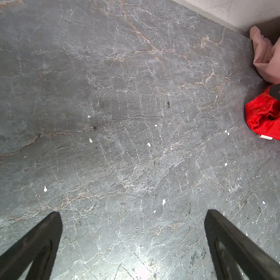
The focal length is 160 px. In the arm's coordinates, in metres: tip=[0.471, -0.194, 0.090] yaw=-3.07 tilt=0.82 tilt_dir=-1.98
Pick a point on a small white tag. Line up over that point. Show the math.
Small white tag: at (266, 137)
Where the gripper would land: (99, 203)
Offset right in the image: about 0.344 m
Offset up in the image: about 0.096 m
Image right, in the arm's axes = (cos(yaw), sin(yaw)) = (cos(-3.07), sin(-3.07)) = (-0.997, -0.072)
Image up, in the arm's axes = (-sin(yaw), cos(yaw)) = (0.072, -0.997)
Move = offset right * image right + offset up * image up = 0.344 * (-0.997, -0.072) + 0.096 * (0.072, -0.997) = (-0.336, -0.120) m
Goal = tip + move = (0.471, -0.194) + (-0.336, -0.120) = (0.135, -0.314) m
Distance to move = sqrt((-0.336)^2 + (-0.120)^2) = 0.357 m
Lined up before moving (within 0.02 m)? 0.357 >= 0.02, so no
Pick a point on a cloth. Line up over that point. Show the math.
Cloth: at (274, 121)
Where the gripper would land: (99, 203)
Offset right in the image: about 0.323 m
Offset up in the image: about 0.117 m
Image right, in the arm's axes = (cos(yaw), sin(yaw)) = (cos(-3.07), sin(-3.07)) = (-0.997, -0.072)
Image up, in the arm's axes = (-sin(yaw), cos(yaw)) = (0.072, -0.997)
Move = offset right * image right + offset up * image up = 0.323 * (-0.997, -0.072) + 0.117 * (0.072, -0.997) = (-0.314, -0.140) m
Goal = tip + move = (0.471, -0.194) + (-0.314, -0.140) = (0.157, -0.334) m
Distance to move = sqrt((-0.314)^2 + (-0.140)^2) = 0.344 m
Lined up before moving (within 0.02 m)? 0.344 >= 0.02, so no
